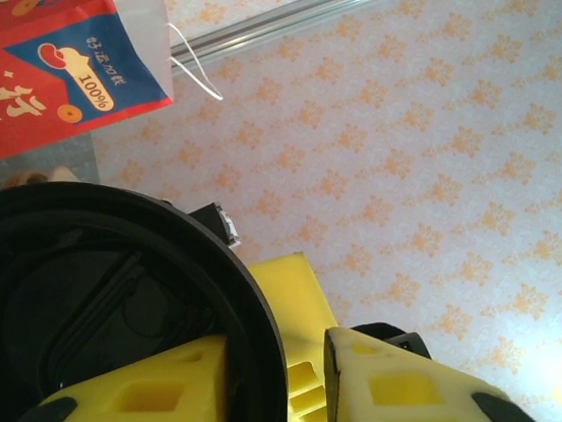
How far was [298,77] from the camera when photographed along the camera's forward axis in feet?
2.513

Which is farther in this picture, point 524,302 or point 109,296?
point 524,302

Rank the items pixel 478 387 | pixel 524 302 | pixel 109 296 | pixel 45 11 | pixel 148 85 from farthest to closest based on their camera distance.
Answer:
pixel 524 302 > pixel 148 85 > pixel 45 11 > pixel 109 296 > pixel 478 387

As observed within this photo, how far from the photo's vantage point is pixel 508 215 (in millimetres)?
683

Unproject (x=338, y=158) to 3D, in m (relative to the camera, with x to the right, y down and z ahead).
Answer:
(0.107, -0.098, 0.736)

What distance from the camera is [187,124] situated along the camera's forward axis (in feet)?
2.584

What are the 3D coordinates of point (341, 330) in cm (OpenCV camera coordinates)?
(1.3, 2.6, 8.9)

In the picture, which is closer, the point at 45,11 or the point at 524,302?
the point at 45,11

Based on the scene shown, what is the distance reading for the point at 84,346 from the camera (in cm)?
10.8

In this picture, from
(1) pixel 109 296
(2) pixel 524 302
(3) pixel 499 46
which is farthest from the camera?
(3) pixel 499 46

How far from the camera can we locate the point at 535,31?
28.11 inches

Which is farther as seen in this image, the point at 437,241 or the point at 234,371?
the point at 437,241

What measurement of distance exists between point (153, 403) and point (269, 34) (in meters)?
0.797

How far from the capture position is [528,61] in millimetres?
709

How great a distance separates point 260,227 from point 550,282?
49.8 centimetres

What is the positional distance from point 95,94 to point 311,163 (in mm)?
453

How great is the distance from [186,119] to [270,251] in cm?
31.2

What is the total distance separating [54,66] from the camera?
31.7 cm

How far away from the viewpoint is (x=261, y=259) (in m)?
0.735

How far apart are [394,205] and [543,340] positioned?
1.050 ft

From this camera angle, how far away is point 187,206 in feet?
2.518

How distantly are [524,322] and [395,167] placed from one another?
1.092ft

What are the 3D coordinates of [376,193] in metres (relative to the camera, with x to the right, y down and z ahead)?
(0.171, -0.031, 0.718)
